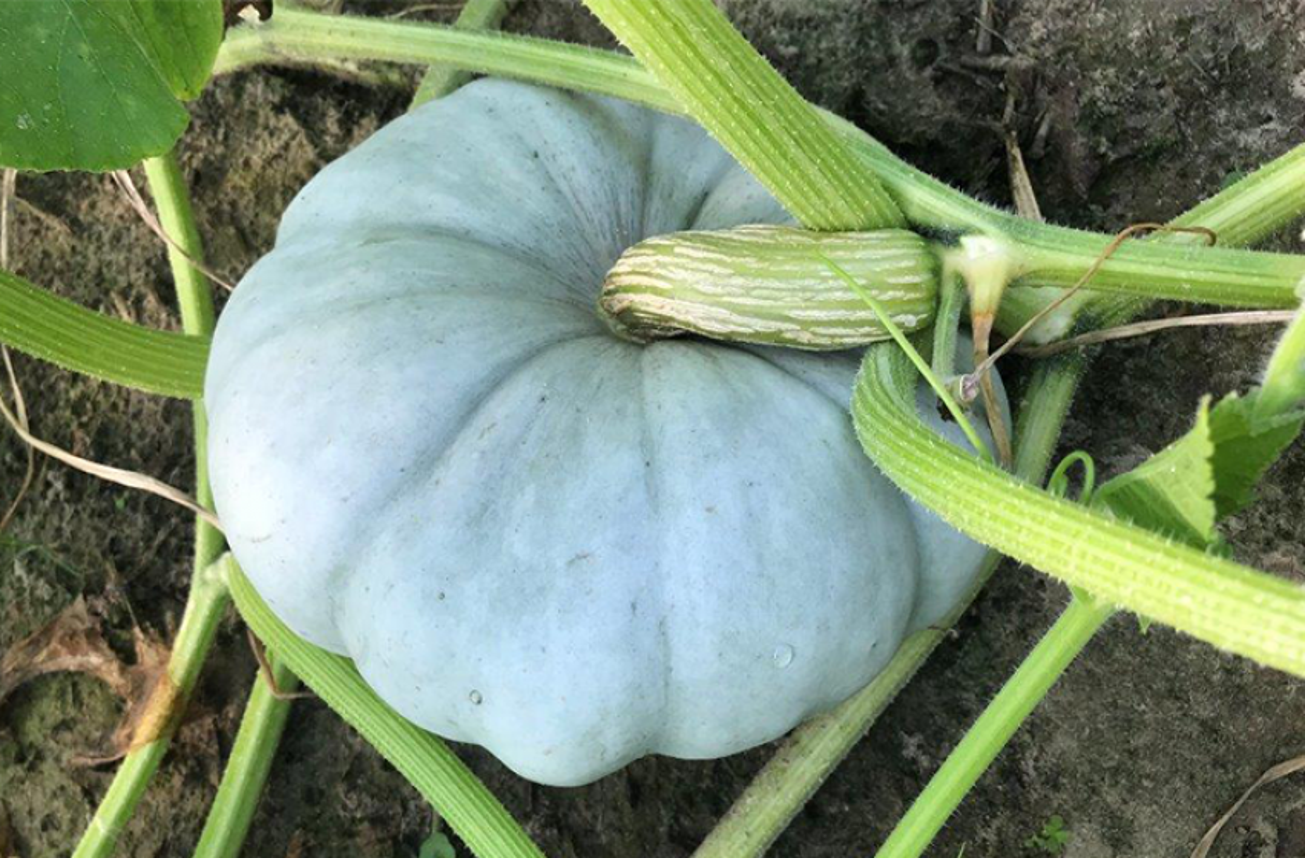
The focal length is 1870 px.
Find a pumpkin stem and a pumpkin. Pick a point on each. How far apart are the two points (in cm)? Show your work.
Pumpkin stem: pixel (770, 285), depth ~ 60.0 cm
Pumpkin: pixel (549, 454), depth ~ 58.1 cm
Gap in the image plane ~ 8.8 cm
Depth gap = 60.0 - 58.1 = 1.9 cm
Total distance = sqrt(gap in the image plane**2 + depth gap**2) = sqrt(8.8**2 + 1.9**2) = 9.0 cm
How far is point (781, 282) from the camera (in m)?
0.599
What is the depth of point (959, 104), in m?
0.740
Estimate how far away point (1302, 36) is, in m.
0.697
